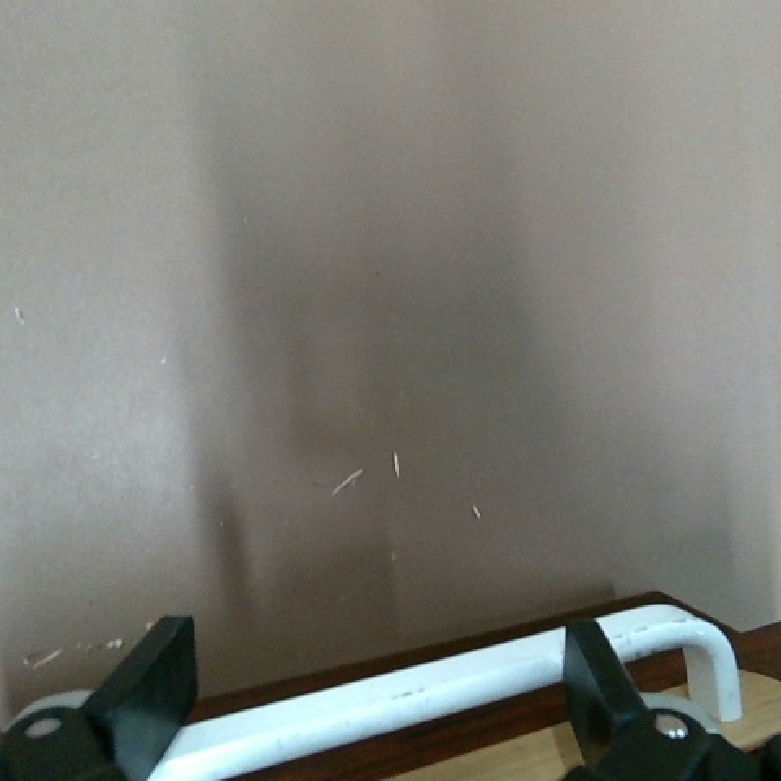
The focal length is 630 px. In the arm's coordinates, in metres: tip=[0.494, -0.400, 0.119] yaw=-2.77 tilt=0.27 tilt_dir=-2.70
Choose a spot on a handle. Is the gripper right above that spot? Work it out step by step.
Handle: at (431, 692)
Spot straight below the gripper: (323, 516)
Error right in the picture ≈ 0.010 m
Error up in the picture ≈ -0.011 m
Picture right, in the arm's axes = (cos(yaw), sin(yaw)) = (cos(-2.77), sin(-2.77)) = (-0.932, -0.363)
Picture up, in the arm's axes = (-sin(yaw), cos(yaw)) = (0.363, -0.932)
Move = error right * picture right + error up * picture up = 0.010 * (-0.932, -0.363) + (-0.011) * (0.363, -0.932) = (-0.013, 0.007) m
Target = tip + move = (0.494, -0.400) + (-0.013, 0.007) = (0.481, -0.393) m
Distance to move = sqrt((-0.013)^2 + 0.007^2) = 0.015 m
Lined up (within 0.02 m)? 0.015 < 0.02, so yes
